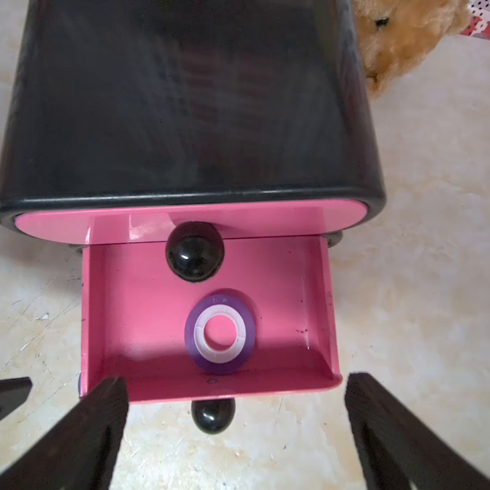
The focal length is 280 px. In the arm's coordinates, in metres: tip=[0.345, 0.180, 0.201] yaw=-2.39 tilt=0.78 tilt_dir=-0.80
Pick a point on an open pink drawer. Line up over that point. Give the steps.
Open pink drawer: at (135, 323)
Where the gripper would land: (235, 365)
Gap right in the image: about -0.080 m
Gap up in the image: about 0.028 m
Image right, in the arm's axes = (cos(yaw), sin(yaw)) = (cos(-2.39), sin(-2.39)) = (-0.731, -0.683)
Image up, in the arm's axes = (-sin(yaw), cos(yaw)) = (0.683, -0.731)
Move = gap right * image right + gap up * image up = -0.080 * (-0.731, -0.683) + 0.028 * (0.683, -0.731) = (0.078, 0.034) m
New position = tip + move = (0.345, 0.180) + (0.078, 0.034) = (0.423, 0.214) m
Length of the move = sqrt(0.078^2 + 0.034^2) = 0.085 m
Lined up before the move (within 0.02 m)? 0.085 >= 0.02, so no
